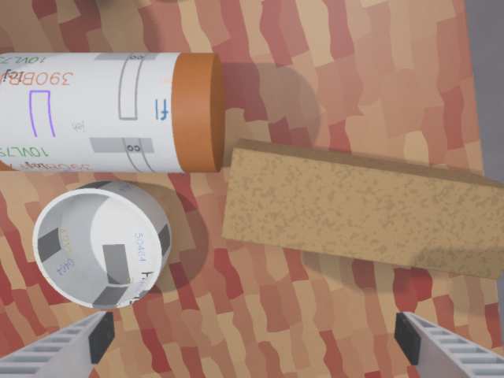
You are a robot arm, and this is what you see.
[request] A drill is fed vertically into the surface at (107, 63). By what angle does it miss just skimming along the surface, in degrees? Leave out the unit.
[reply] 38
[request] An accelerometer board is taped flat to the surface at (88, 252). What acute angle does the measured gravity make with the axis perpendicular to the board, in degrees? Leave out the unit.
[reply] 0
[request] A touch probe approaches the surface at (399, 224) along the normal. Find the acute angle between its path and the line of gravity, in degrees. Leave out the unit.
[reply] 0
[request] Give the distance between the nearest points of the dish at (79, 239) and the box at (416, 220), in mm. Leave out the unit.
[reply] 35
